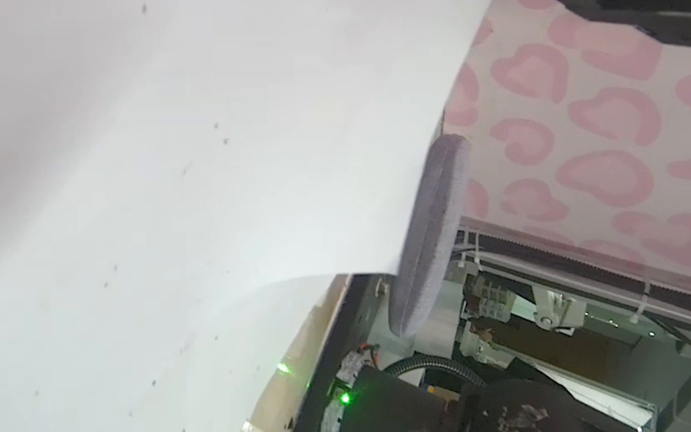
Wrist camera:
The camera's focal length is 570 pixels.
<question>From where this photo was taken, how far away is pixel 467,114? Use centimeters.</question>
<answer>61.8cm.</answer>
<question>Guess how far pixel 194,57 is from the lens. Use centimeters.</question>
<answer>10.4cm.</answer>
<question>Is pixel 101,421 at less than 20cm from the camera? True or false?</question>
<answer>True.</answer>
<question>Which object lies further away from the lens, pixel 222,139 or pixel 75,321?</question>
<answer>Pixel 222,139.</answer>
<question>Estimate the true distance between pixel 467,114 and pixel 194,57. Use centimeters.</question>
<answer>53.7cm.</answer>
<question>Determine whether pixel 2,321 is located at a distance greater than 6cm from the camera. True or false?</question>
<answer>True.</answer>
<question>please estimate depth for pixel 37,354
Use centimeters.</question>
<answer>9.3cm.</answer>
